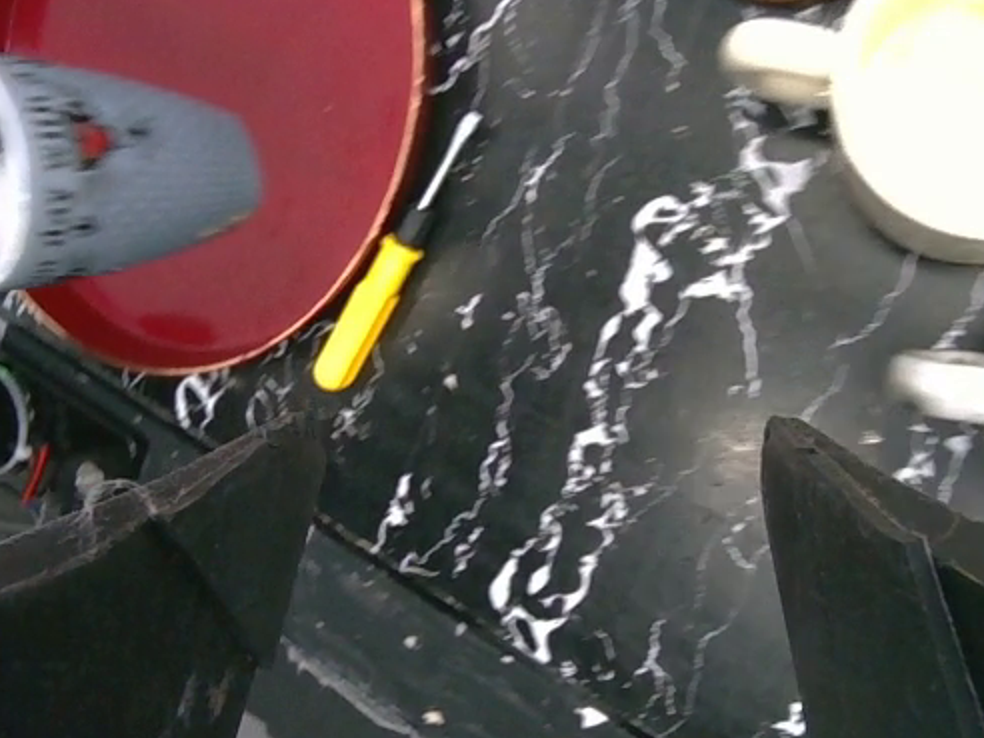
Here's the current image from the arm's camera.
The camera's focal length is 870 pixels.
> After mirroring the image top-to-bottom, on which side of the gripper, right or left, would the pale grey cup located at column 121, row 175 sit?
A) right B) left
B) left
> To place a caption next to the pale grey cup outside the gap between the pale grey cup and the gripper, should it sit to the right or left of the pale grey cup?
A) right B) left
B) left
